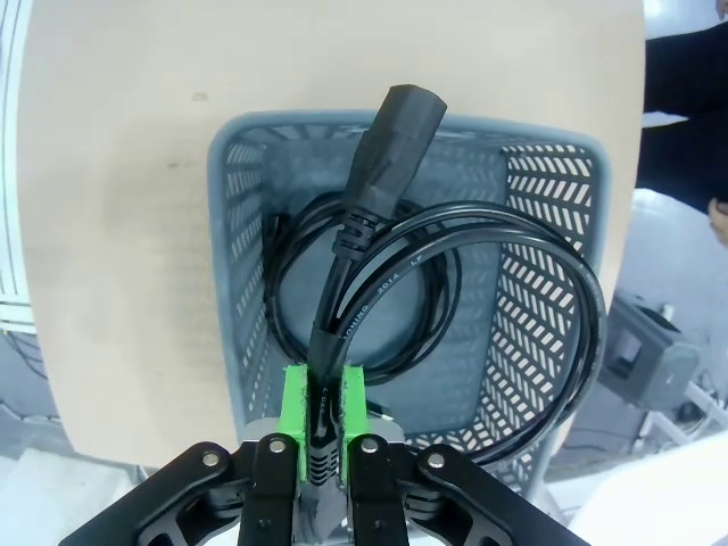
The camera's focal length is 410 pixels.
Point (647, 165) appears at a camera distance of 0.702 m.
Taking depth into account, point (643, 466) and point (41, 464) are 2.114 m apart.
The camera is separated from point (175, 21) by 0.257 m.
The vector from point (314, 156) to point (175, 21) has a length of 0.164 m.
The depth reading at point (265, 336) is 0.337 m.
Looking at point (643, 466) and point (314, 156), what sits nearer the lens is point (314, 156).
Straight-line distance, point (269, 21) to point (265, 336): 0.256 m.
